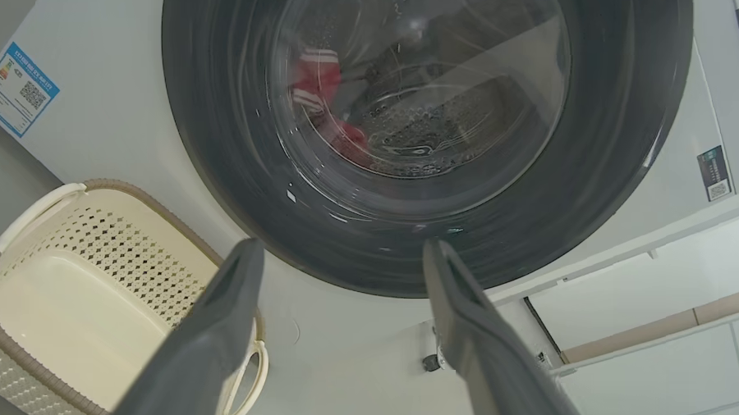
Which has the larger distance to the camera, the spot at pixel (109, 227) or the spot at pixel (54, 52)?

The spot at pixel (109, 227).

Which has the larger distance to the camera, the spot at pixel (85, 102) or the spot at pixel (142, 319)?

The spot at pixel (142, 319).

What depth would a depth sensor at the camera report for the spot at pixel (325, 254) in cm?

44.7 centimetres.

